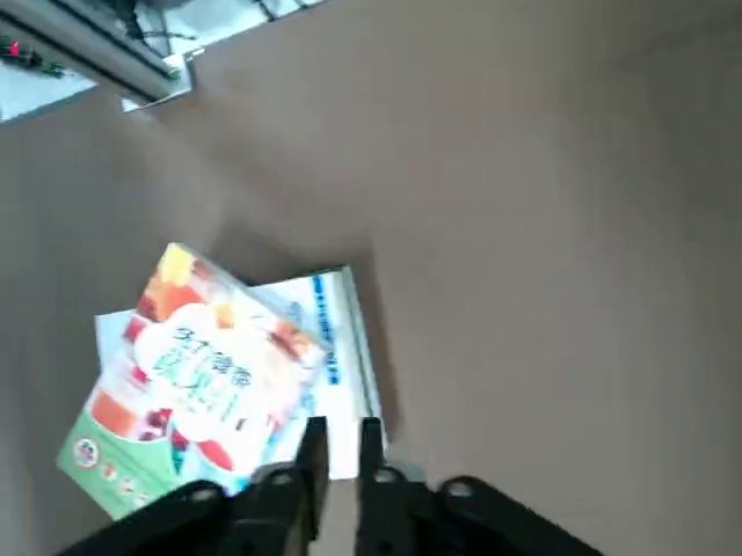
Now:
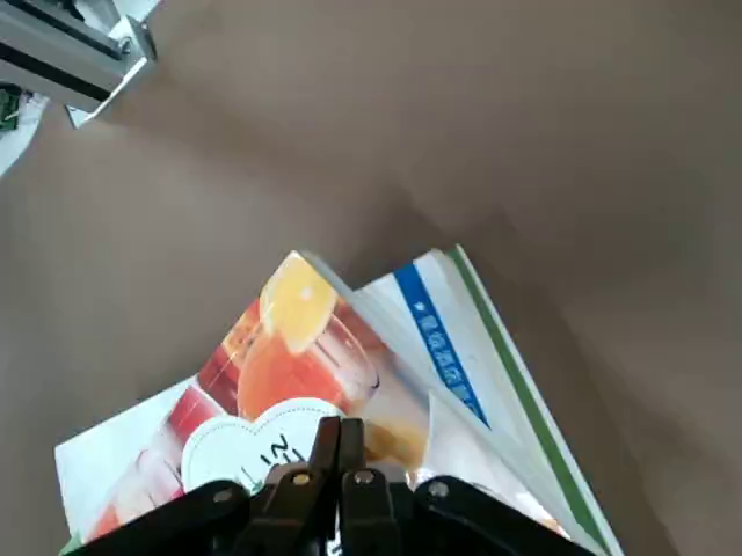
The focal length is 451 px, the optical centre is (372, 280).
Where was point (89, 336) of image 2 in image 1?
[107, 251]
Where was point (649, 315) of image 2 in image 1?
[416, 320]
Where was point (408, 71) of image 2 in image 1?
[346, 168]
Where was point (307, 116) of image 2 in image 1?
[286, 169]
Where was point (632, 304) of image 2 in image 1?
[411, 314]
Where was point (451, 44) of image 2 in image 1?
[370, 164]
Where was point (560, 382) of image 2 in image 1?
[373, 340]
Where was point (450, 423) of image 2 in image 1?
[319, 346]
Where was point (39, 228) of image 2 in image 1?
[76, 165]
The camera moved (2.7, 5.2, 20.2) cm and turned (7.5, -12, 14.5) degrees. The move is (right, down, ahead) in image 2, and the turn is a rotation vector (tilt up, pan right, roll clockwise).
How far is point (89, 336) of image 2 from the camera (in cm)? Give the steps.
Same point in image 1: (107, 251)
Lens distortion: small
Without the rotation = (107, 251) rotated by (-7.5, 12, -14.5) degrees = (227, 360)
Shift in x = 227 − 89 = 138 px
Pixels from centre = 227 − 372 = -145 px
Depth = (focal length × move right − pixels from centre × move ahead) / shift = (451 × 2.7 − (-145) × 20.2) / 138 = (1217.7 − (-2929)) / 138 = 4146.7 / 138 = 30.0 cm
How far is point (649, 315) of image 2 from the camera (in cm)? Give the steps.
Same point in image 1: (416, 320)
Lens distortion: small
Without the rotation = (416, 320) rotated by (-7.5, 12, -14.5) degrees = (533, 358)
Shift in x = 533 − 649 = -116 px
Pixels from centre = 533 − 372 = 161 px
Depth = (focal length × move right − pixels from centre × move ahead) / shift = (451 × 2.7 − 161 × 20.2) / (-116) = (1217.7 − 3252.2) / (-116) = -2034.5 / (-116) = 17.5 cm
